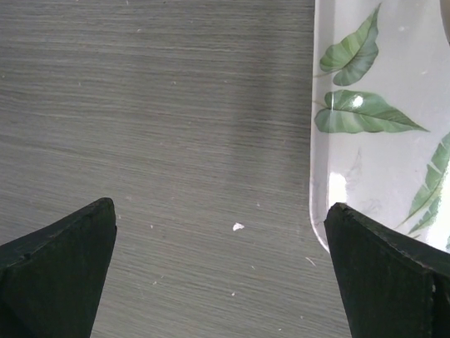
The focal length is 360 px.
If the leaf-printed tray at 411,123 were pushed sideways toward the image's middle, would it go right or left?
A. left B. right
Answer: A.
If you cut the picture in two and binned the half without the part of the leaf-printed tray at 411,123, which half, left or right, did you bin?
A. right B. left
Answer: B.
